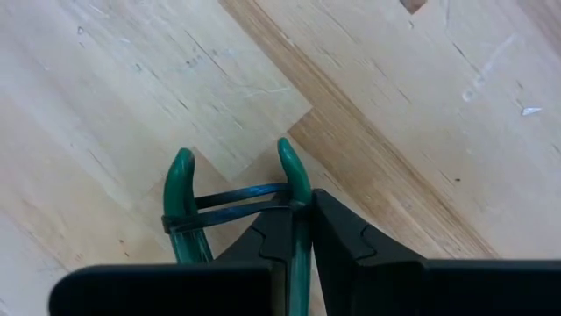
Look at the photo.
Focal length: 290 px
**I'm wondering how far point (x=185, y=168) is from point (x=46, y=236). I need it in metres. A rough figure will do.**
0.08 metres

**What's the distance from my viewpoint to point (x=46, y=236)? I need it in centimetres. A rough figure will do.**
12 centimetres

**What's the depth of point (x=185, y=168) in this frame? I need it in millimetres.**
94 millimetres

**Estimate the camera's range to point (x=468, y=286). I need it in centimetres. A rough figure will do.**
4 centimetres

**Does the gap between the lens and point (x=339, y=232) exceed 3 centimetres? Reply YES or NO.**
YES

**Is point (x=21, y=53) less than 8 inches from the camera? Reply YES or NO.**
YES

